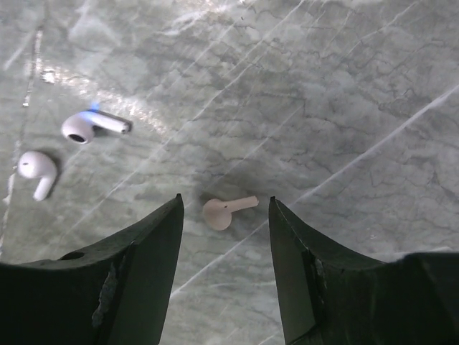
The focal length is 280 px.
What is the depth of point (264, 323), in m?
0.200
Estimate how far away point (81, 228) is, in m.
0.178
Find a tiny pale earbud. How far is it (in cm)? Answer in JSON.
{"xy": [36, 164], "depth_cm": 15.1}
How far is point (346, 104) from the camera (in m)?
0.142
